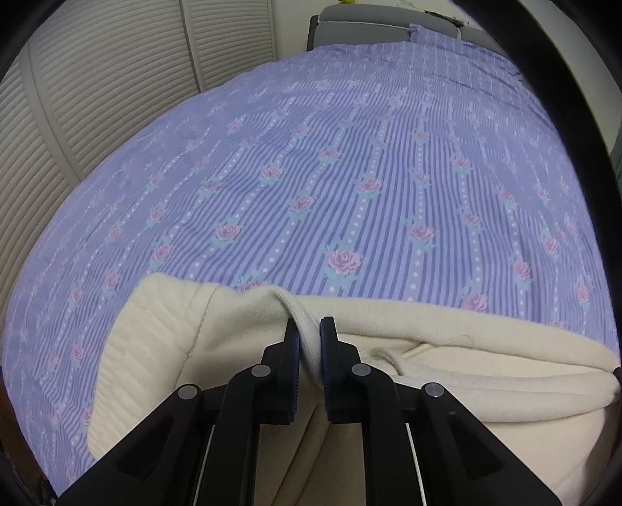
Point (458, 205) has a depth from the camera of 18 centimetres.
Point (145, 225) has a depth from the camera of 20 centimetres.
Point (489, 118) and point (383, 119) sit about 29 centimetres from each other.
